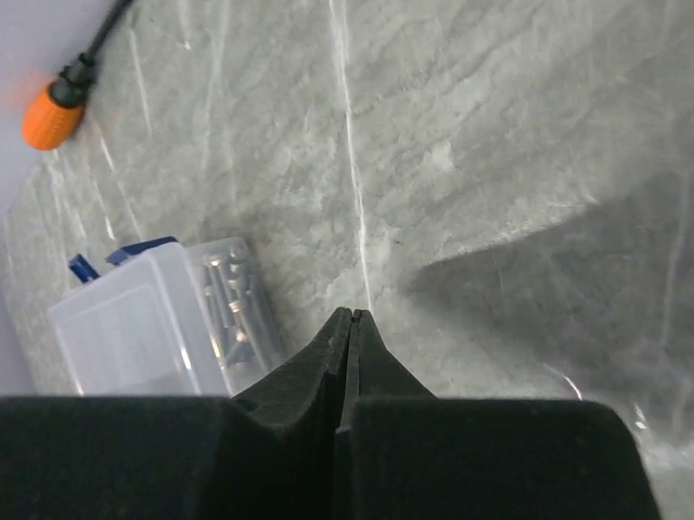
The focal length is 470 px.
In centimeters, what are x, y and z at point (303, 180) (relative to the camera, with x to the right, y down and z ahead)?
(-1.7, -3.0, 18.1)

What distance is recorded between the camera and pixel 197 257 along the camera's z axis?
20.2 cm

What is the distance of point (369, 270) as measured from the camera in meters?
0.167

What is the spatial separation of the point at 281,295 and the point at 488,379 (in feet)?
0.330

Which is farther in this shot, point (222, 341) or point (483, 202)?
point (222, 341)

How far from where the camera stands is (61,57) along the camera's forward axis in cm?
27.6

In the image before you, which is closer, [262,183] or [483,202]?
[483,202]

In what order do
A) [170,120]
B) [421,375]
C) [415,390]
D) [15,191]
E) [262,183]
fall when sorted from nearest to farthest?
[415,390], [421,375], [262,183], [170,120], [15,191]

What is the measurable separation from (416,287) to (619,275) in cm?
6.2

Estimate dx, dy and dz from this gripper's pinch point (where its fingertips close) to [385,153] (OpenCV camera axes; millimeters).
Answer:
(10, -52, 0)

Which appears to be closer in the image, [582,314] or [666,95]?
[666,95]

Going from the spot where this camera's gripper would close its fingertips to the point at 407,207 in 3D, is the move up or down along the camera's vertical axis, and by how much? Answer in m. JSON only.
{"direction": "up", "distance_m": 0.035}

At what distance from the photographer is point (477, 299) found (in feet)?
0.455

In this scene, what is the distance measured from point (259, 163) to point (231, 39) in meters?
0.050

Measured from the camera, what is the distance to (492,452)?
0.030 m

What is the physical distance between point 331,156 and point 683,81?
10.6 cm

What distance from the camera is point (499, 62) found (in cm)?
11.7

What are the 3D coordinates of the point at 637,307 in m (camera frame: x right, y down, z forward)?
(0.069, 0.011, 0.108)

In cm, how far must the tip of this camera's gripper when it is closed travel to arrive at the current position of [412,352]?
2.9

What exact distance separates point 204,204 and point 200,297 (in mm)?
60

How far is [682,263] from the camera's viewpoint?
99 millimetres

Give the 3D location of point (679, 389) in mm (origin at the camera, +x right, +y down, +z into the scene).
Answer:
(78, 30, 106)

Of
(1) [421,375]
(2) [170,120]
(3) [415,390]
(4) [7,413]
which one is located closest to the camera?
(4) [7,413]

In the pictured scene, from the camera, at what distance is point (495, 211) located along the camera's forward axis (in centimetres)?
12.8

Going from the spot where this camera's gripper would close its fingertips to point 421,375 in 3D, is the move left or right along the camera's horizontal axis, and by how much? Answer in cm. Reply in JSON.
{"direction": "right", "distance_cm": 2.4}

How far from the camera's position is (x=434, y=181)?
0.139m

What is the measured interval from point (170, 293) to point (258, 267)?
42 millimetres
